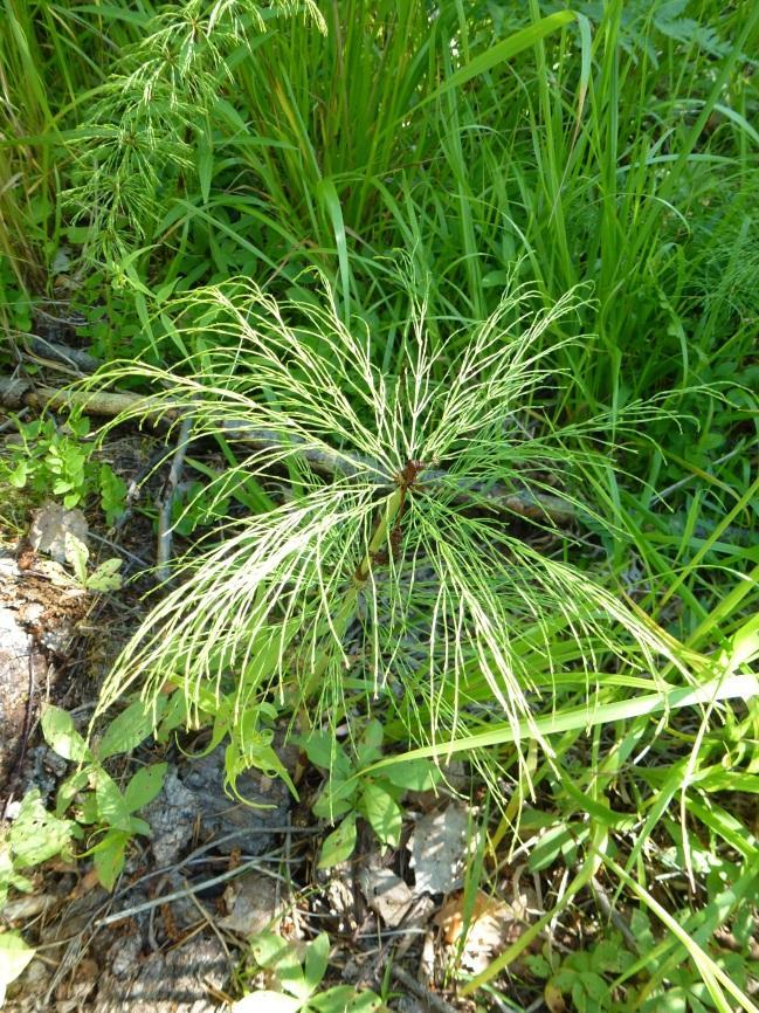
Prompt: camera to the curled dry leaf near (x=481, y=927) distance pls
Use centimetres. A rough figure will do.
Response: 56 cm

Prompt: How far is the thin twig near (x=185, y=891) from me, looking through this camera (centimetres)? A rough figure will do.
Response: 55 cm

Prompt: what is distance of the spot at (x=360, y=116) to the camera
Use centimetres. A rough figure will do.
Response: 71 cm

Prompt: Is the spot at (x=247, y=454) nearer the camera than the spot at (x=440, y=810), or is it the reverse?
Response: The spot at (x=440, y=810)

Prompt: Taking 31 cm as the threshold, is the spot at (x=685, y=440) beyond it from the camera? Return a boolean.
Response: True

